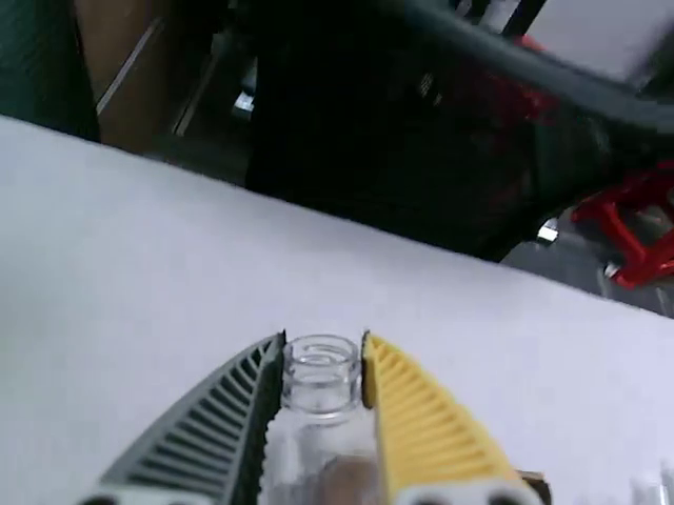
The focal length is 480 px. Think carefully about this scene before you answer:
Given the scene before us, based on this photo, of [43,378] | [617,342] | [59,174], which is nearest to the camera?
[43,378]

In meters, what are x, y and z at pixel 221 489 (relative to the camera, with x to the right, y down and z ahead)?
(-0.017, 0.040, 0.079)

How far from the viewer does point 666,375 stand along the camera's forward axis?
0.491 metres

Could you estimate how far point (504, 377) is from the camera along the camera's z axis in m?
0.434

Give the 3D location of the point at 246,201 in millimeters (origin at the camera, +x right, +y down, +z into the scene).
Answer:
(-73, -43, 440)

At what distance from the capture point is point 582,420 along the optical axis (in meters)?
0.437

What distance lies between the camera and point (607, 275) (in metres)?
1.675

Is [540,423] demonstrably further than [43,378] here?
Yes

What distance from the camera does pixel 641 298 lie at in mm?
1667

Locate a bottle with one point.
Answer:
(319, 388)

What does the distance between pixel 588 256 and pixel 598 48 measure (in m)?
0.842

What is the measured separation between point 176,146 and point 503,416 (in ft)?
4.211

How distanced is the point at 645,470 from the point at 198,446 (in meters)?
0.495

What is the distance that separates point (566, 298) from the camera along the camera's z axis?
1.632 ft

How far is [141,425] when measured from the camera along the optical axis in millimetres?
333

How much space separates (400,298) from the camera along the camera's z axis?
440 millimetres

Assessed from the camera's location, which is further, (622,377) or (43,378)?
(622,377)

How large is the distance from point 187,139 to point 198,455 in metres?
1.496
